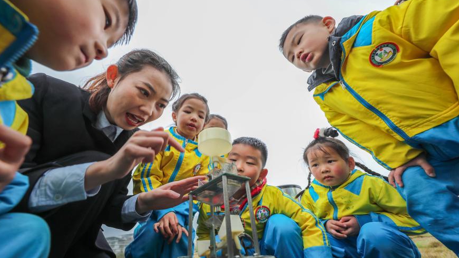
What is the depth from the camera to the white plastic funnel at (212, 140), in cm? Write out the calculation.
Opposite edges: (197, 142), (232, 142)
Actual span parallel to the image plane: about 11.5 cm
Span in the image = 232 - 197 = 35 px
Focal length: about 240 px
Distance = focal length * actual span / span in the image = 240 * 11.5 / 35 = 78.9 cm
